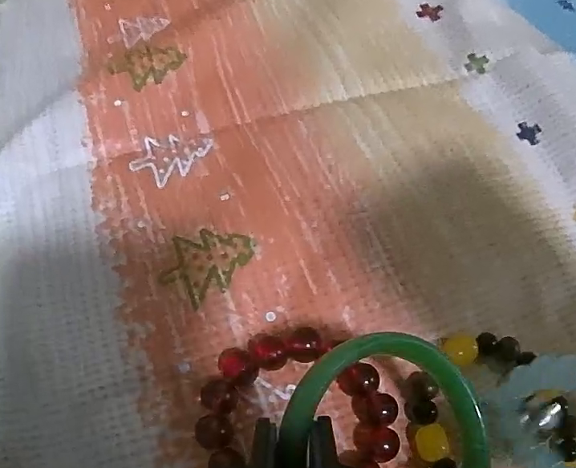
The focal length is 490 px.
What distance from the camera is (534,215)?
0.735 feet

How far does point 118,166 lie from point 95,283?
6.7cm

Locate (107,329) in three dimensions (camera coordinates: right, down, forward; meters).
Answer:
(-0.074, 0.037, 0.189)

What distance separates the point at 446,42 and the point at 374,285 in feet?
0.614

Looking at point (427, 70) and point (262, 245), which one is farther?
point (427, 70)

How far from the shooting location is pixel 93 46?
29.6 cm

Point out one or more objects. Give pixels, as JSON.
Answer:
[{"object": "yellow-and-black bead bracelet", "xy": [432, 439]}, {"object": "green bangle", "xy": [476, 421]}, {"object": "dark red bead bracelet", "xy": [276, 348]}]

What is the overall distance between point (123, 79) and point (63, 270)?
0.116 metres

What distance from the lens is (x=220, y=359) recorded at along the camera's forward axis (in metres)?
0.180

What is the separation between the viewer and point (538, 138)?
25.4 cm

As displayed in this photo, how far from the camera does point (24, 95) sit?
26.9cm

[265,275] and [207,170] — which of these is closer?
[265,275]

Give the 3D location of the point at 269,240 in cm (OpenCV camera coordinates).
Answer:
(-0.8, 0.3, 21.1)

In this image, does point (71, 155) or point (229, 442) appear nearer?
point (229, 442)

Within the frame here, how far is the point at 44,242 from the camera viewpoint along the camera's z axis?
0.694 feet

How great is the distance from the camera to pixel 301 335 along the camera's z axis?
0.600ft

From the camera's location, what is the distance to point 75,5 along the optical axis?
32.6 cm

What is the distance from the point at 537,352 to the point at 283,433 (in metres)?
0.129
